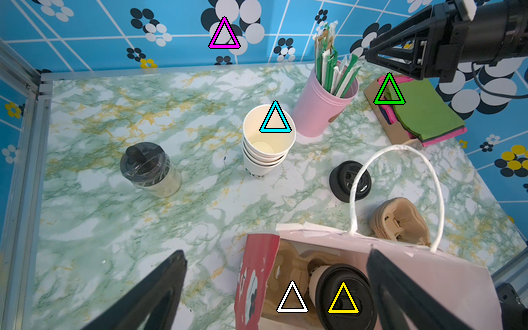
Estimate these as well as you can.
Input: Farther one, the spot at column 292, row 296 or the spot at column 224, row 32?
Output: the spot at column 224, row 32
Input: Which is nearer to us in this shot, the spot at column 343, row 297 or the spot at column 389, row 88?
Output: the spot at column 343, row 297
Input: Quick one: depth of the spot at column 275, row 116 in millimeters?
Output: ~329 millimeters
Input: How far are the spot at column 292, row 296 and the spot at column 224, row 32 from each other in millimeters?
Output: ~576 millimeters
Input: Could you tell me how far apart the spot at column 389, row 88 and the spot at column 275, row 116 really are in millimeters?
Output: ~441 millimeters
